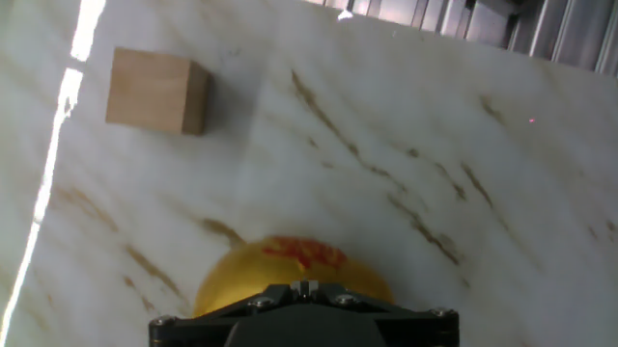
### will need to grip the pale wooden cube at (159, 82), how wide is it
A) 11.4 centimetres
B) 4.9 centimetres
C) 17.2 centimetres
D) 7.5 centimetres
D

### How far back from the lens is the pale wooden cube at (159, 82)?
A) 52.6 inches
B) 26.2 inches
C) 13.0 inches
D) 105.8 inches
C

